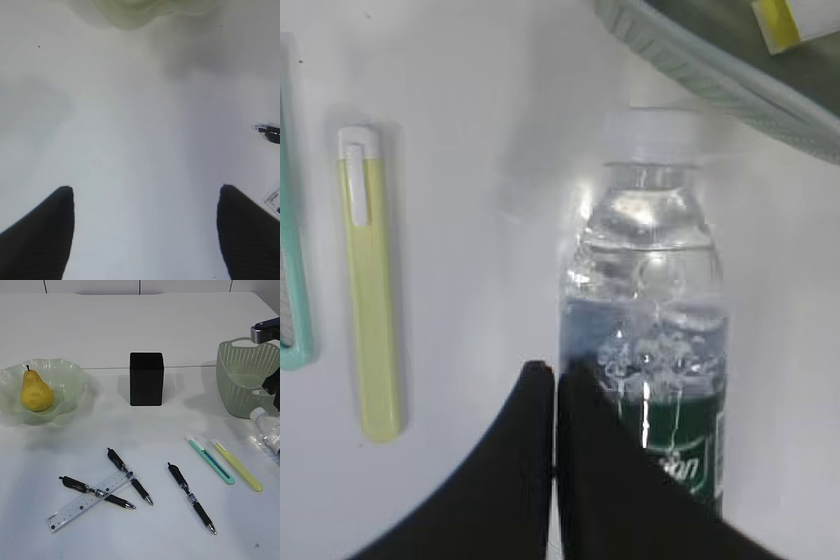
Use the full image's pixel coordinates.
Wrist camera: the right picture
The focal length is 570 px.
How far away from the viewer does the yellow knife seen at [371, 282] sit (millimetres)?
222
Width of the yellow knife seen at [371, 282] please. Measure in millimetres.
15
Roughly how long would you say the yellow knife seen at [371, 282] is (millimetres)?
127
